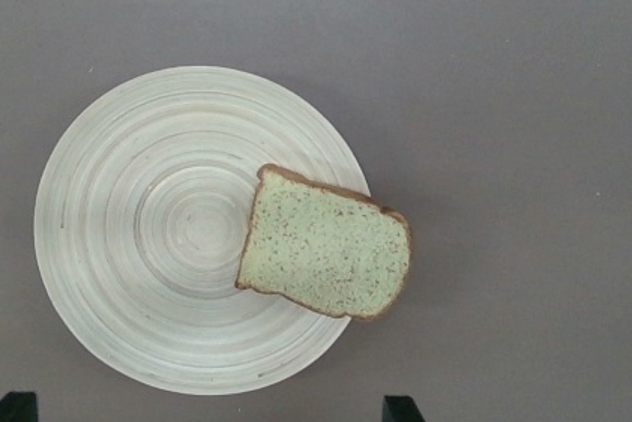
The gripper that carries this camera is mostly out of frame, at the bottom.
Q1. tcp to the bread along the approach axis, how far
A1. 332 millimetres

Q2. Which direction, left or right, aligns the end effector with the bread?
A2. right

